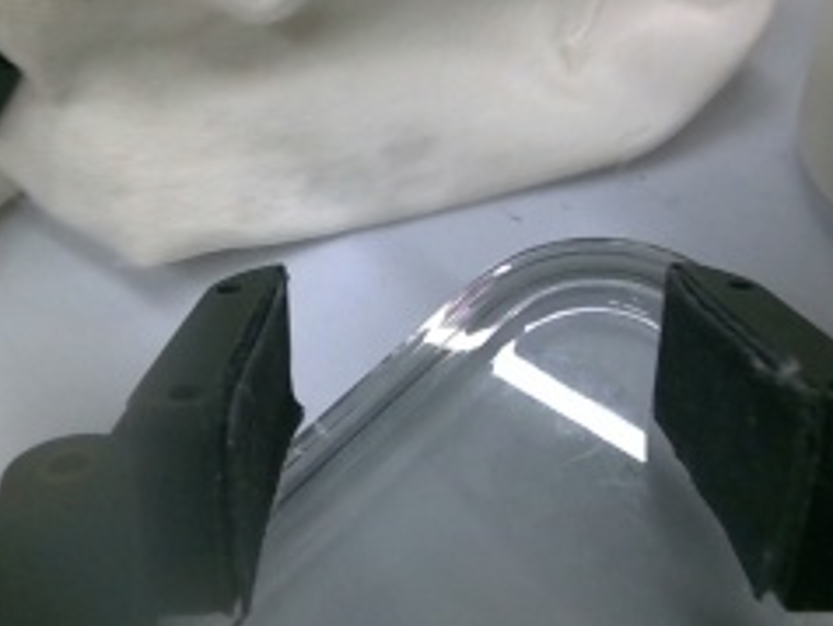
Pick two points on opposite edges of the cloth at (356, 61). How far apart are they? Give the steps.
True span ≈ 13.9 cm
Edges: (15, 61), (740, 61)
Span in pixels = 740 − 15 = 725 px
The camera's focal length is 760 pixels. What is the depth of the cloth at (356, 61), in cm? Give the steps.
Distance = focal length × true span / span in pixels = 760 × 13.9 / 725 = 14.6 cm
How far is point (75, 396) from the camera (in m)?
0.149
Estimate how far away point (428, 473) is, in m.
0.126
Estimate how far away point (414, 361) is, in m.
0.137
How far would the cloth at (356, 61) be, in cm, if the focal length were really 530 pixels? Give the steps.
Distance = focal length × true span / span in pixels = 530 × 13.9 / 725 = 10.2 cm
